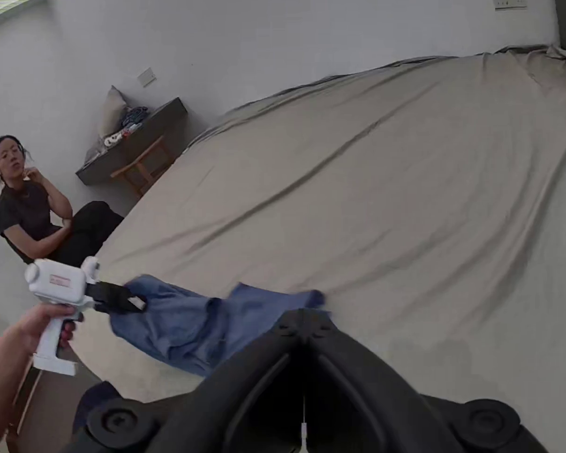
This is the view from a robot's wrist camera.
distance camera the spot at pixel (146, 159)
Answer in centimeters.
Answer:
147.5
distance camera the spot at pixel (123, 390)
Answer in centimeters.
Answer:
43.3
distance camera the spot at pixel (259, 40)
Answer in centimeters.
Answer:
116.4
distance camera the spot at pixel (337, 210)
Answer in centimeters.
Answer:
52.7
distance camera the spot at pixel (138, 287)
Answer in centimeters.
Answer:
47.8
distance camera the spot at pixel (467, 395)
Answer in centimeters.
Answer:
22.1
